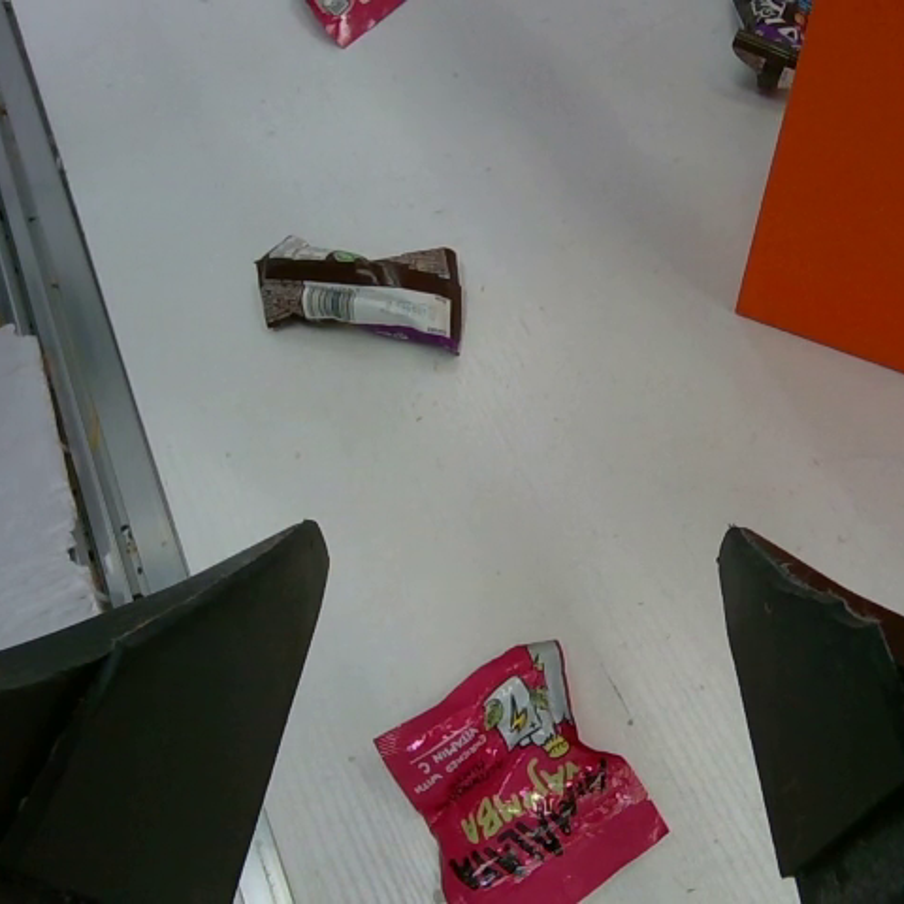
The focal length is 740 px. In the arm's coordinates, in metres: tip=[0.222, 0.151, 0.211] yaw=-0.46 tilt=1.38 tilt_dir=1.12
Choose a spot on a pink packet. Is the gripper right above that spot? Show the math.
Pink packet: pixel (537, 814)
Going straight down, the gripper lands at: (551, 704)
Offset right in the picture: about -0.006 m
Offset up in the picture: about -0.042 m
Picture right, in the arm's axes = (cos(yaw), sin(yaw)) = (cos(-0.46), sin(-0.46)) = (0.896, -0.444)
Picture up, in the arm's axes = (-sin(yaw), cos(yaw)) = (0.444, 0.896)
Move = offset right * picture right + offset up * picture up = -0.006 * (0.896, -0.444) + (-0.042) * (0.444, 0.896) = (-0.024, -0.035) m
Target = tip + move = (0.222, 0.151) + (-0.024, -0.035) = (0.198, 0.116) m
Length of the move = sqrt((-0.024)^2 + (-0.035)^2) = 0.042 m
Lined up (within 0.02 m)? 0.042 >= 0.02, so no
